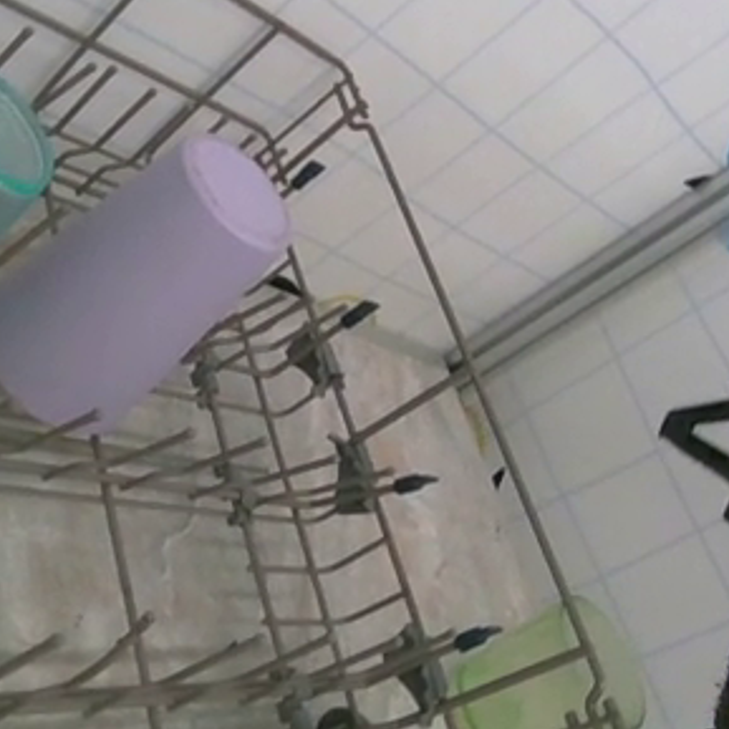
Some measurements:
From the viewpoint of someone standing in front of the camera but facing toward the lens, on which side, right or left, does the light green cup sit relative to the lavender plastic tumbler?

Left

If the picture were rotated 90 degrees clockwise, would the lavender plastic tumbler appear above or below the light green cup?

Above

